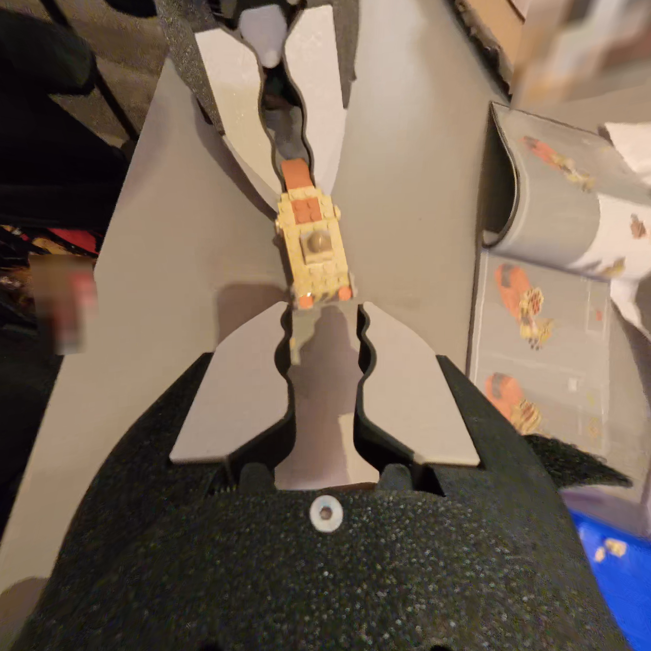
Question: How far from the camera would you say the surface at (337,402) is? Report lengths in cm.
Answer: 19.5 centimetres.

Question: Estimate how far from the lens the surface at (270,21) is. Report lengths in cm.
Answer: 14.6 centimetres.

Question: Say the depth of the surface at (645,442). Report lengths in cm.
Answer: 22.7 centimetres.

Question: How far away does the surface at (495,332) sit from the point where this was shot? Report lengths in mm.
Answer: 218 millimetres.

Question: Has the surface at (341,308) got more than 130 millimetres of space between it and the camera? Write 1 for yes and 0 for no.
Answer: 1

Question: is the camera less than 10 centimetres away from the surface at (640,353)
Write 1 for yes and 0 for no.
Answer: 0

